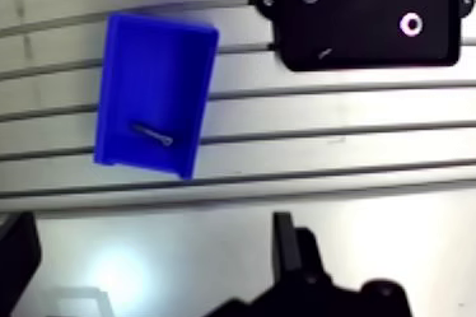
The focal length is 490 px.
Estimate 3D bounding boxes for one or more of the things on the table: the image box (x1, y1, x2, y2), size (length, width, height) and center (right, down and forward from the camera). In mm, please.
- blue plastic bin: [94, 14, 219, 180]; [160, 104, 68]; [-83, -63, 488] mm

